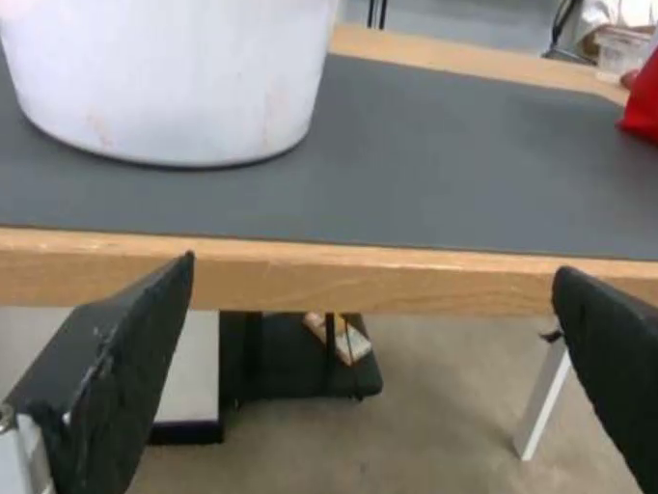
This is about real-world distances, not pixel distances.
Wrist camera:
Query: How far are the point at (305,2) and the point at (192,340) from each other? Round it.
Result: 87 cm
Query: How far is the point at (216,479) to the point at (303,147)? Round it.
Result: 88 cm
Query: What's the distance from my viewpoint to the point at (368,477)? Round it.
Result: 112 cm
